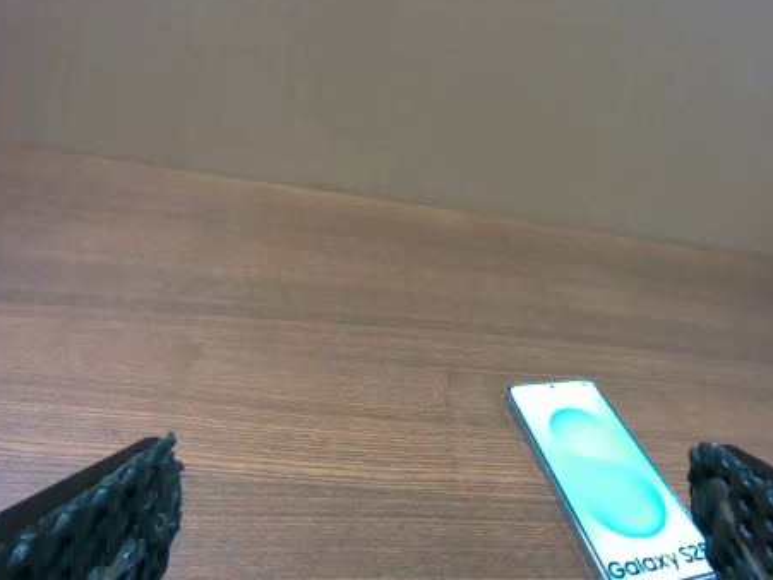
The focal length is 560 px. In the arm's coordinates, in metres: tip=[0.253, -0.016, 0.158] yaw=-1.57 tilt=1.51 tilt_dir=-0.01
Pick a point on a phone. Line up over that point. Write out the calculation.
Phone: pixel (638, 534)
Going straight down, the gripper lands: below the image
Offset right in the image ≈ 0.137 m
Offset up in the image ≈ 0.121 m
Image right, in the arm's axes = (cos(yaw), sin(yaw)) = (cos(-1.57), sin(-1.57)) = (0.001, -1.000)
Image up, in the arm's axes = (-sin(yaw), cos(yaw)) = (1.000, 0.001)
Move = offset right * image right + offset up * image up = 0.137 * (0.001, -1.000) + 0.121 * (1.000, 0.001) = (0.121, -0.137) m
Target = tip + move = (0.253, -0.016) + (0.121, -0.137) = (0.374, -0.153) m
Distance to move = sqrt(0.121^2 + (-0.137)^2) = 0.183 m
Lined up already (within 0.02 m)? 0.183 >= 0.02, so no
